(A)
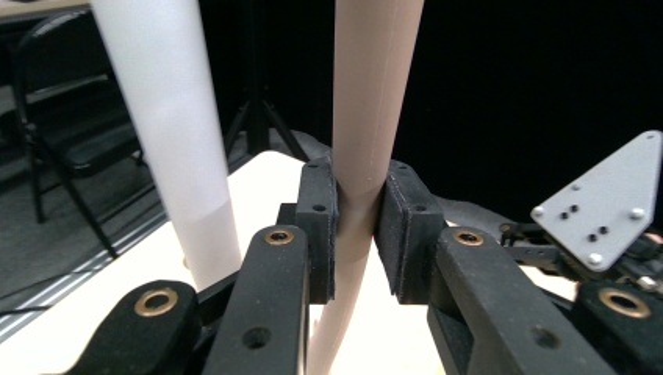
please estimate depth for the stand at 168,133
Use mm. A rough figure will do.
80mm
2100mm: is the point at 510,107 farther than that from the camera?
no
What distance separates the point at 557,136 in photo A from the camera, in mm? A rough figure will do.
1065mm
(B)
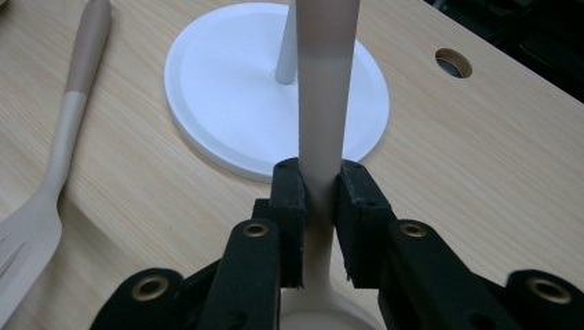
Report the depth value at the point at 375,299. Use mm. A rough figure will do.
213mm
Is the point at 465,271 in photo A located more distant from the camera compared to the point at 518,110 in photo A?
no
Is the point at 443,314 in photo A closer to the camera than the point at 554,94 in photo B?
yes
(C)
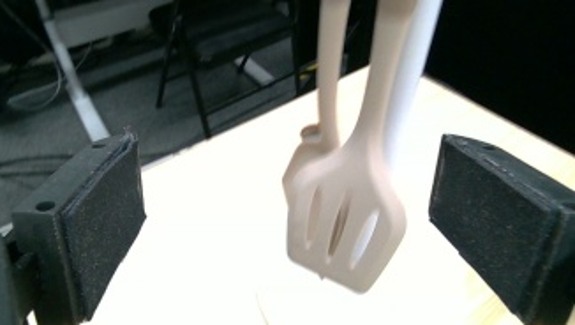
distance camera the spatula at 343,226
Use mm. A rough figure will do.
260mm
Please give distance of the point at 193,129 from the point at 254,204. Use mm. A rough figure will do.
1120mm
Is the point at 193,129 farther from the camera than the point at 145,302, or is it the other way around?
the point at 193,129
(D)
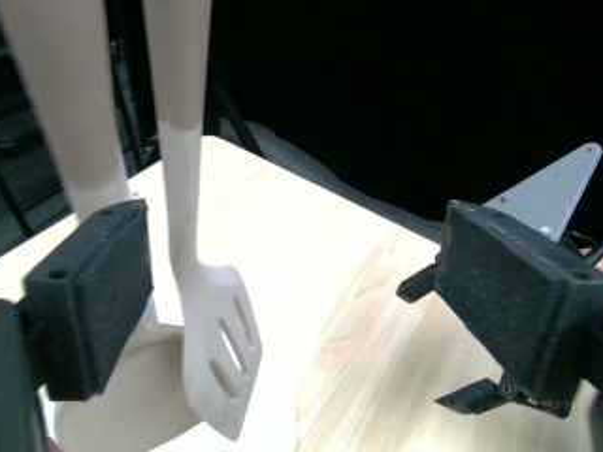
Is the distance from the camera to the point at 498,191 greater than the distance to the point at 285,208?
yes
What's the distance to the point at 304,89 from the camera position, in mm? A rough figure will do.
1447mm
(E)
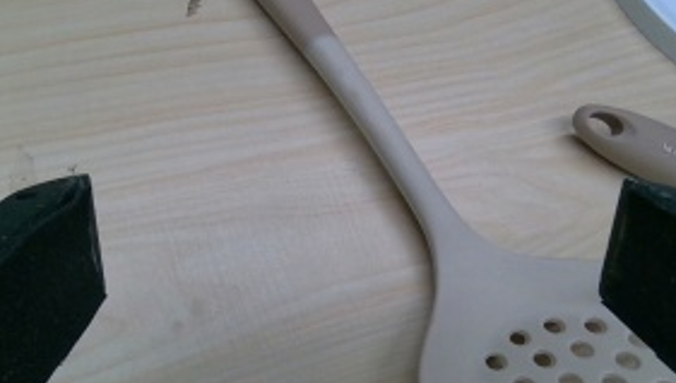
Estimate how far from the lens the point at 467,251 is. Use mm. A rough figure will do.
189mm
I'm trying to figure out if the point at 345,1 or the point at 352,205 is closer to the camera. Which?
the point at 352,205
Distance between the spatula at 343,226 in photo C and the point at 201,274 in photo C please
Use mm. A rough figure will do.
206mm
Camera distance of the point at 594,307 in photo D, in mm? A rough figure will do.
78mm
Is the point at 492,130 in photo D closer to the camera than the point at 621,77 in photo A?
no
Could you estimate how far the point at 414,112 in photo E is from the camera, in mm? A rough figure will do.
232mm
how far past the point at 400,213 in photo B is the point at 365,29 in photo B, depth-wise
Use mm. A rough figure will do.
107mm
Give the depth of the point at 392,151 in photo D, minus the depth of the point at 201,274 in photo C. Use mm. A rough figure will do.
971mm
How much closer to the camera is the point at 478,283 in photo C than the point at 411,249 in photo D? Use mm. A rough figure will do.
128mm
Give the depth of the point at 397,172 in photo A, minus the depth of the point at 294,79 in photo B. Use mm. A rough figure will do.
-172mm
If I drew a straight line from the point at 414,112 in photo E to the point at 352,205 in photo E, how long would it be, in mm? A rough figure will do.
56mm
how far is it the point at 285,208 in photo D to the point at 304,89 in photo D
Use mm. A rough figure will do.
999mm
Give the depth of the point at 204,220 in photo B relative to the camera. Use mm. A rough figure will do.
213mm
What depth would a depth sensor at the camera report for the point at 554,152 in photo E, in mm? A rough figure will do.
230mm
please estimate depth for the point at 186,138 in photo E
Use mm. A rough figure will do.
211mm
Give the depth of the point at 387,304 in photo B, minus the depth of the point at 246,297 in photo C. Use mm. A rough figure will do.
-315mm
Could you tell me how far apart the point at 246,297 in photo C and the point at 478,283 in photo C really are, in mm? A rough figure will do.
241mm
